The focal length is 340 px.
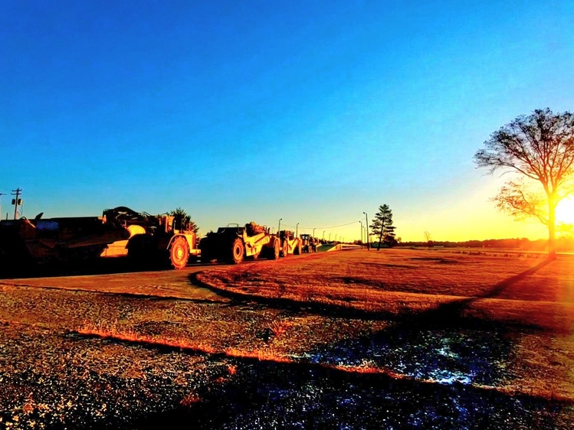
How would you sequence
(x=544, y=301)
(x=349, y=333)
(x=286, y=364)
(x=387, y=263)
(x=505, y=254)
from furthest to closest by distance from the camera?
1. (x=505, y=254)
2. (x=387, y=263)
3. (x=544, y=301)
4. (x=349, y=333)
5. (x=286, y=364)

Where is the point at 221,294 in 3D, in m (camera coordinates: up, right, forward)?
(-1.66, -1.37, 7.03)

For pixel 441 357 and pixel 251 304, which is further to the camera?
pixel 251 304

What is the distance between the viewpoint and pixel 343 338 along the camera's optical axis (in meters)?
4.23

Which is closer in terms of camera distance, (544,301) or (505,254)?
(544,301)

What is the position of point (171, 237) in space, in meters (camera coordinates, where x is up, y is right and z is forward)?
(-0.88, -4.44, 12.93)

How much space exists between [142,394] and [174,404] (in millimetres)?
297

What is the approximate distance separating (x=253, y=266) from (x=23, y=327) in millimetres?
10110

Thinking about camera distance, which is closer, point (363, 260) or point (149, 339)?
point (149, 339)

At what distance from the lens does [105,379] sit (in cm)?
261

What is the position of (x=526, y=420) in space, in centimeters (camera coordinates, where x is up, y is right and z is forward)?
(-135, 156, 233)

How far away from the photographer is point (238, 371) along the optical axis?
2.92m

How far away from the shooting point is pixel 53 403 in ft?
7.21

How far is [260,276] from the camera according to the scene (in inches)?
396

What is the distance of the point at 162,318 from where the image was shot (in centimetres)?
476

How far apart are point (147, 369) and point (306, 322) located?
102 inches

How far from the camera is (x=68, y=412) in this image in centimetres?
210

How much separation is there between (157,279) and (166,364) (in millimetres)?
6706

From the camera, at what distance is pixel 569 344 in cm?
432

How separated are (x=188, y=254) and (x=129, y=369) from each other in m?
11.9

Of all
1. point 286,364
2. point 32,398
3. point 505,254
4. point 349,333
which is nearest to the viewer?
point 32,398

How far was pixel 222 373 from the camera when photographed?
9.33 feet

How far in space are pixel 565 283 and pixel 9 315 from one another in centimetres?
1346
